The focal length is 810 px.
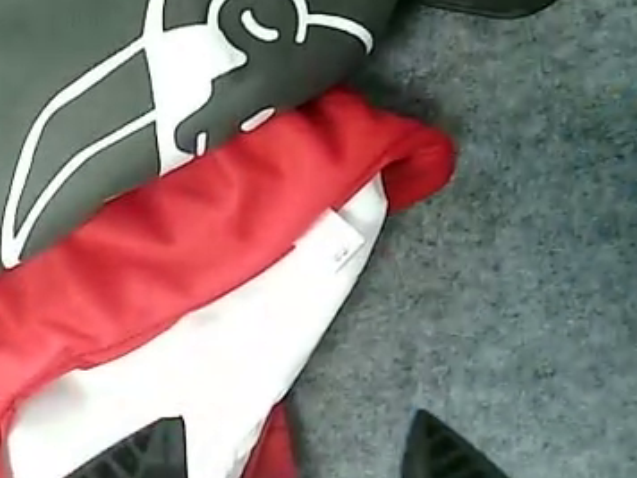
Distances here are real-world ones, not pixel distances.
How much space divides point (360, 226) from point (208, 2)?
7.5cm

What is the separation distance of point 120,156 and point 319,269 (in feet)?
0.213

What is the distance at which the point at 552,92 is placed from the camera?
0.281m

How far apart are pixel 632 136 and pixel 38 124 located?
0.187 m

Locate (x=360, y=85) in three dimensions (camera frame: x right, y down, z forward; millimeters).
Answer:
(14, -53, 289)

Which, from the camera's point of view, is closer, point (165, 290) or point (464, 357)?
point (165, 290)

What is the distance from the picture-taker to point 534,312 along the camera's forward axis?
0.276m

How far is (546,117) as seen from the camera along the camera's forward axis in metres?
0.281

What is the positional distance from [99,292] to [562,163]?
0.156m

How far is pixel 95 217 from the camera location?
230 millimetres

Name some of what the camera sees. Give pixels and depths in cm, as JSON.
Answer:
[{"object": "white shirt", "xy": [181, 391], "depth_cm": 24.1}, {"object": "dark green shirt", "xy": [22, 72], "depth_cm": 22.3}, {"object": "red shirt", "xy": [149, 269], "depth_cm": 23.2}]

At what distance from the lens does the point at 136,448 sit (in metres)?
0.118

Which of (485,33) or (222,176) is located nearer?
(222,176)

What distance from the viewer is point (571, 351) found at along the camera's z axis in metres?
0.273

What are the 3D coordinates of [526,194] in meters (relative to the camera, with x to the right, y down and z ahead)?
(0.069, -0.014, 0.279)

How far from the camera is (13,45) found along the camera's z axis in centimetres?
22.3

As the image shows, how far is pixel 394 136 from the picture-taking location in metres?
0.242
